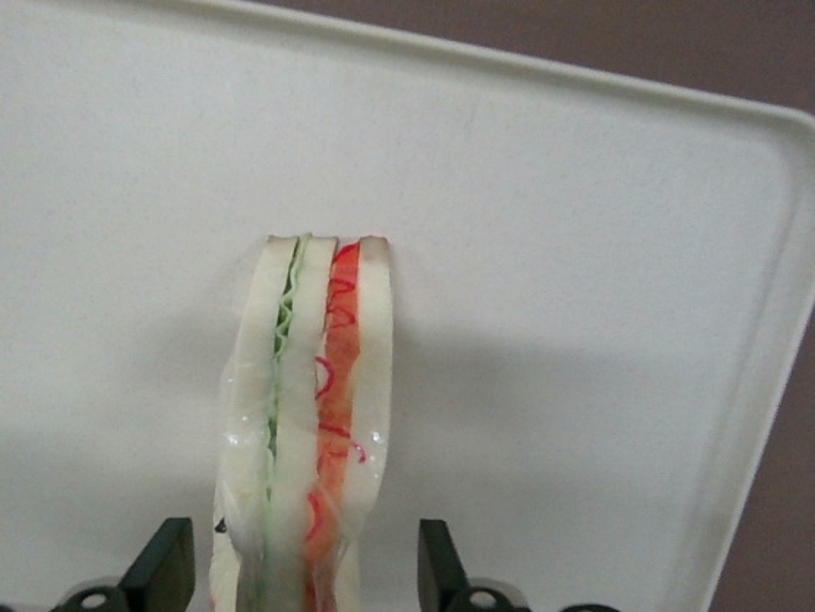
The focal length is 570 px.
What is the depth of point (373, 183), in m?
0.21
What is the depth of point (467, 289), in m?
0.22
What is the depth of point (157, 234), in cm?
21.1
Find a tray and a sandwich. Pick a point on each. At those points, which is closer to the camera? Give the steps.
Tray: pixel (56, 220), depth ≈ 20.8 cm
Sandwich: pixel (305, 441), depth ≈ 15.5 cm
Comparison: 15.5 < 20.8
Closer to the camera: sandwich
